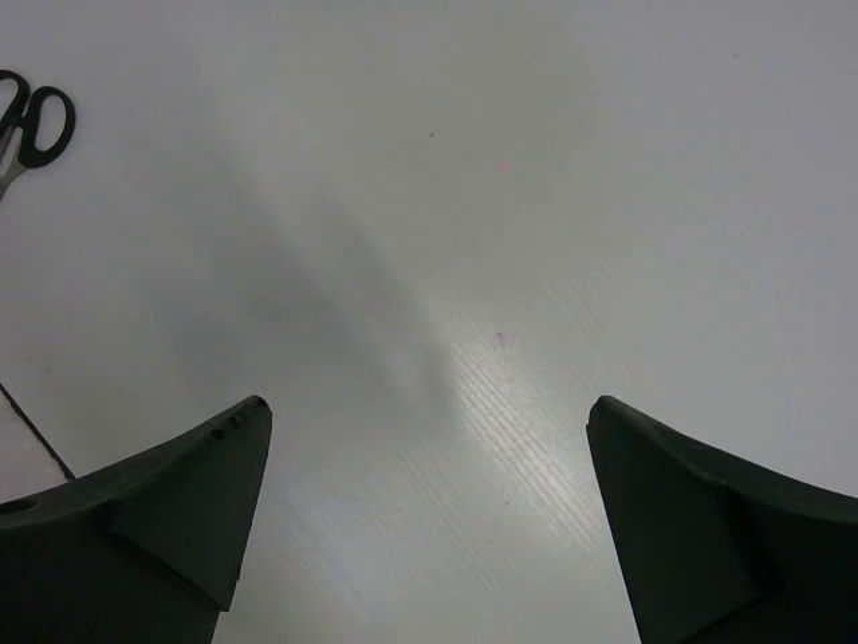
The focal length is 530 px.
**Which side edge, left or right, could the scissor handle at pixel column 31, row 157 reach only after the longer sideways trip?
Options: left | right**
right

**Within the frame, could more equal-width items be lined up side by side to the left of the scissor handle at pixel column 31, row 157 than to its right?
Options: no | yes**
no

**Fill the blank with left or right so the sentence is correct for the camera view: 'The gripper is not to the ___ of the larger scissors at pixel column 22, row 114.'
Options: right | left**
left

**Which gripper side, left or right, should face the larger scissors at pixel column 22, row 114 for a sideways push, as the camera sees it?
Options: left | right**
left

